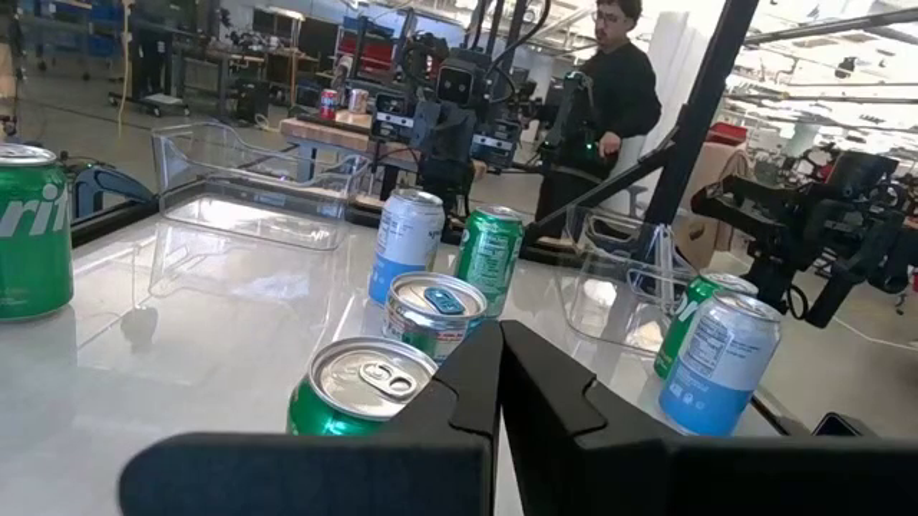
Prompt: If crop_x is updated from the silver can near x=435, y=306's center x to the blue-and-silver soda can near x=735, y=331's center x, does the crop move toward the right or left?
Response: Right.

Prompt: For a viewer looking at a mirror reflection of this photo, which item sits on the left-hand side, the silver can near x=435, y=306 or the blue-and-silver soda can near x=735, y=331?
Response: The blue-and-silver soda can.

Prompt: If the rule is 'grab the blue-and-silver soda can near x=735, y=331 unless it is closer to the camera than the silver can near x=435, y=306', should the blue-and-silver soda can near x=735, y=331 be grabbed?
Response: Yes.

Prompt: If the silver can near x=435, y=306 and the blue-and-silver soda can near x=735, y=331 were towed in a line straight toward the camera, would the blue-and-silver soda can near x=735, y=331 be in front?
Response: No.

